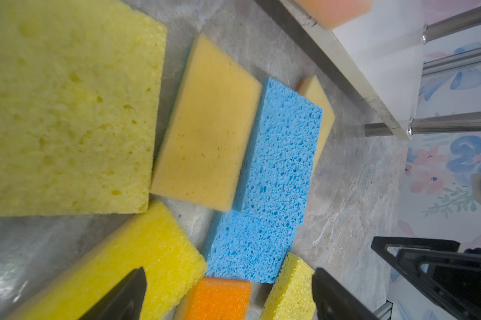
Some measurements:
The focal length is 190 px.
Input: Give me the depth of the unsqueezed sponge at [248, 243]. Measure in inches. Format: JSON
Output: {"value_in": 7.6}
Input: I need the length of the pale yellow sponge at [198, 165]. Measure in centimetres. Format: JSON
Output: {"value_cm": 11.3}
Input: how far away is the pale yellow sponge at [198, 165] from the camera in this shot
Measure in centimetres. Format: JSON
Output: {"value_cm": 14.3}
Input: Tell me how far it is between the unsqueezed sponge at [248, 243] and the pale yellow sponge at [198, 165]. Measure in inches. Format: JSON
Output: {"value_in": 3.9}
